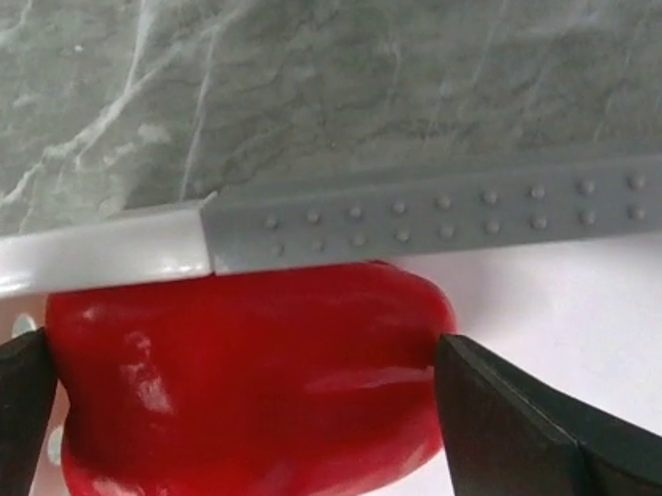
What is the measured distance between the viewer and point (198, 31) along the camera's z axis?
178mm

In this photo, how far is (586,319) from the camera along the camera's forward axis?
0.188 metres

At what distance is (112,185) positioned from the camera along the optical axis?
194 millimetres

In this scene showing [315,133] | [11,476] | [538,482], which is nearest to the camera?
[538,482]

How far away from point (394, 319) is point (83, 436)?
7.0 cm

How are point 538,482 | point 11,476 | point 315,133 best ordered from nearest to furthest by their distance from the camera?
point 538,482 < point 11,476 < point 315,133

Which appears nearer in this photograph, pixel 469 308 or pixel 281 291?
pixel 281 291

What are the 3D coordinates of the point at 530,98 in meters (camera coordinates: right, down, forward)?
(0.048, -0.036, 0.174)

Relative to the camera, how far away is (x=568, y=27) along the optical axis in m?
0.168

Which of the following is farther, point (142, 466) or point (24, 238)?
point (142, 466)

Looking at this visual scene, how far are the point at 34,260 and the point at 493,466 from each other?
81 millimetres

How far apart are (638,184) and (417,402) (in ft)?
0.247

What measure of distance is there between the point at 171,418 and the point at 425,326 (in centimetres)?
5.8

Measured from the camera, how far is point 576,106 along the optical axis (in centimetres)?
17.3

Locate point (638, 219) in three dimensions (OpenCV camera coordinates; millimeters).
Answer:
(41, -4, 97)

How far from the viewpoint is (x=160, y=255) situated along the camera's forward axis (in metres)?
0.107

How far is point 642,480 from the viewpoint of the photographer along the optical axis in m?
0.071

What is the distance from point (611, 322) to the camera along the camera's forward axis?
187mm

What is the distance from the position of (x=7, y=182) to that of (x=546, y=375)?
0.164 metres

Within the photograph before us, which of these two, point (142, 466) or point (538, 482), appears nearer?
point (538, 482)

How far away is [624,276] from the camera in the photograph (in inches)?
7.20

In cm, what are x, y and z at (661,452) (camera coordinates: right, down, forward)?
(3.9, 2.4, 8.5)

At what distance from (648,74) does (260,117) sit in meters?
0.094
